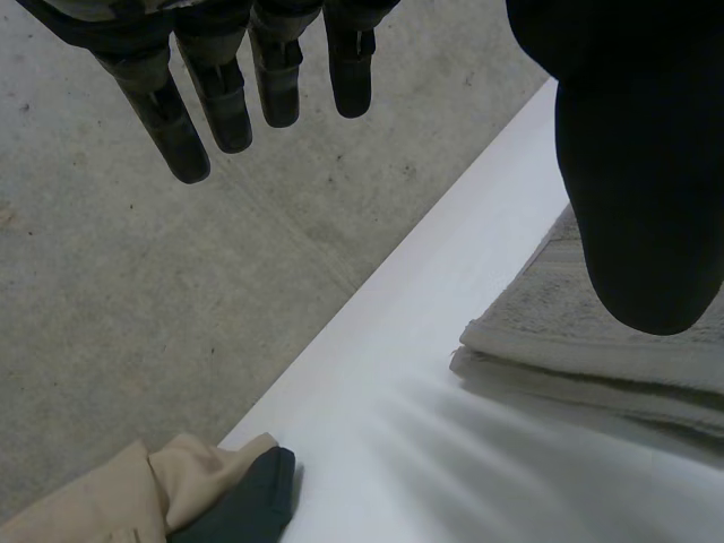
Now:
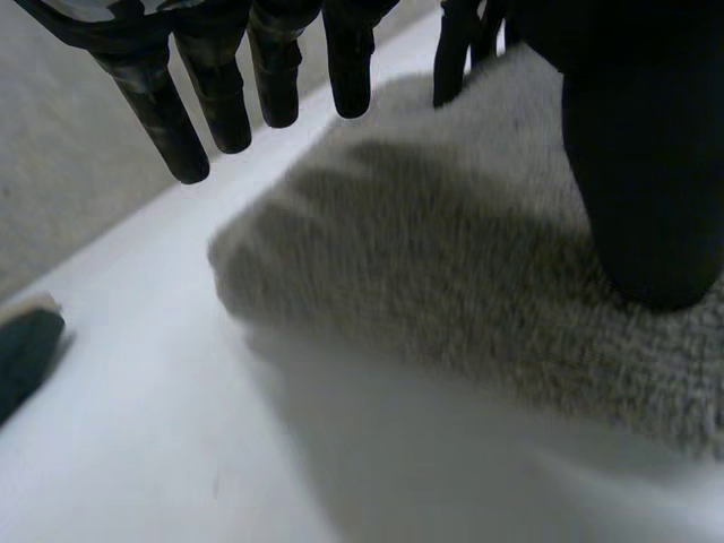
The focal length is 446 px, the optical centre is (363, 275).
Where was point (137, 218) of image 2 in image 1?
[311, 351]
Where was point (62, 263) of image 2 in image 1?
[257, 400]
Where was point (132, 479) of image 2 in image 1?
out of view
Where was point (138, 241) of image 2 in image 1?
[322, 372]
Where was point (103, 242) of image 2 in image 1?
[288, 377]
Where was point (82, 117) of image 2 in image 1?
[258, 278]
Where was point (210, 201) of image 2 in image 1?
[377, 327]
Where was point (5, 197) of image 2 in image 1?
[213, 354]
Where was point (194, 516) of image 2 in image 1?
out of view
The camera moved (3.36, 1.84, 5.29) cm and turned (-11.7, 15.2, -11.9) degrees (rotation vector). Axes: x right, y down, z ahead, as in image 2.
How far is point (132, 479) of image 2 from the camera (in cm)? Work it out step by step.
In image 1: out of view, so can't triangulate
Depth by eye ≈ 18.3 cm
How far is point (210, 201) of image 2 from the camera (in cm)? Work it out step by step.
In image 1: (377, 327)
Lens distortion: small
Without the rotation = (377, 327) rotated by (11.7, -15.2, 11.9) degrees = (256, 225)
Disparity in x = 256 − 210 = 46 px
Pixels from centre = 256 − 363 = -107 px
Depth = (focal length × move right − pixels from centre × move ahead) ÷ disparity = (446 × 3.36 − (-107) × 5.29) ÷ 46 = (1498.56 − (-566.03)) ÷ 46 = 2064.59 ÷ 46 = 44.9 cm
